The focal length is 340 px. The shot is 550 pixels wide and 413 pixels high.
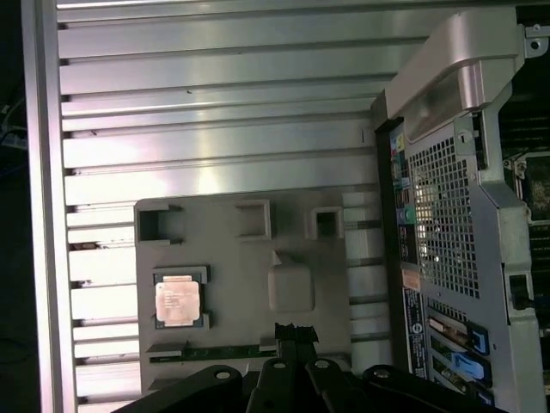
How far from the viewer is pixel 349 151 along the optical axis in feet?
1.202

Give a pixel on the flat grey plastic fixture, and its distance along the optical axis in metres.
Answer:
(232, 302), 0.350 metres

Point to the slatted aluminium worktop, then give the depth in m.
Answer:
(215, 103), 0.365 m

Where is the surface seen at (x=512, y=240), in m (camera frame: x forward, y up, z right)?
(0.194, -0.017, 0.137)

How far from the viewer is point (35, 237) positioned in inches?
13.87

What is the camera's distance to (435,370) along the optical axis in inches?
12.91

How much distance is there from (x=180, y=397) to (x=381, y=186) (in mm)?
296

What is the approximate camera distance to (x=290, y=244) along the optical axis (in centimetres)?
35.4

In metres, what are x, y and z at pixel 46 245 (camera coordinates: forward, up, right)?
(0.355, -0.037, -0.241)

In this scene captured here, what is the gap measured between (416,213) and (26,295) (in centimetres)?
133.3

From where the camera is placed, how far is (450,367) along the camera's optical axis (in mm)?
294

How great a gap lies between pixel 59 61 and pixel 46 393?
35.0 cm

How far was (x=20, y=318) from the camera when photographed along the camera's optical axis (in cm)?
115.4

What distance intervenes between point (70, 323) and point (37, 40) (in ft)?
0.993

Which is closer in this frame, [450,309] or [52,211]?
[450,309]

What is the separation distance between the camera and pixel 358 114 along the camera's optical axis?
36.7 cm

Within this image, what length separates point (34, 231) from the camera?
353mm

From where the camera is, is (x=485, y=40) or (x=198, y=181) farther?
(x=198, y=181)

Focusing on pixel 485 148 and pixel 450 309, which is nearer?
pixel 485 148
